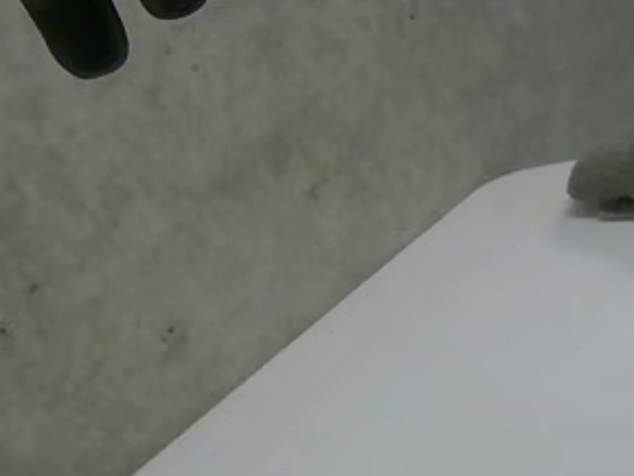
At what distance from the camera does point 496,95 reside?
1036mm

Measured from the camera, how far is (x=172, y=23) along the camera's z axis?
2.562ft

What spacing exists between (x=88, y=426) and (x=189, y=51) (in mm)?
334

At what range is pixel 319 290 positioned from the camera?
85.0cm

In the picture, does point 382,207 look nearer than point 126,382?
No

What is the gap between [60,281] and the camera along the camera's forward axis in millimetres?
702

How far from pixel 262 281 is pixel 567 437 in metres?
0.413

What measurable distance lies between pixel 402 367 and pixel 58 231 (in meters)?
0.292

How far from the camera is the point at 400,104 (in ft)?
3.080

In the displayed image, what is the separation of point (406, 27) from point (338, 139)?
0.559 ft

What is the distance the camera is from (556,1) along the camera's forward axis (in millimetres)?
1124

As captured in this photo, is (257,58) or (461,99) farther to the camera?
(461,99)

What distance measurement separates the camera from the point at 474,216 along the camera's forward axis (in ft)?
2.952

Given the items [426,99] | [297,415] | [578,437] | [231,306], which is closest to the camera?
[578,437]

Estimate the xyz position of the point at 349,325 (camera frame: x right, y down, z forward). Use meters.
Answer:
(0.031, 0.080, 0.782)

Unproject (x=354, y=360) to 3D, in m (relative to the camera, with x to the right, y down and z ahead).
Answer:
(0.031, 0.100, 0.697)

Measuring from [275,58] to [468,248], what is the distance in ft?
0.857

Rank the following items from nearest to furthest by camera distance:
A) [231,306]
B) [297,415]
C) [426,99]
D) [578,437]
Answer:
[578,437]
[297,415]
[231,306]
[426,99]

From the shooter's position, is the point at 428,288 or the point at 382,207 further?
the point at 382,207

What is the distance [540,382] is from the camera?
0.509 metres

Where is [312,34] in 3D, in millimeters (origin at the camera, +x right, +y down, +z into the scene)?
(-2, -205, 876)

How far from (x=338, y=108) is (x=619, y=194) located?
0.320 meters

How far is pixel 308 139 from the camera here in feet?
2.817
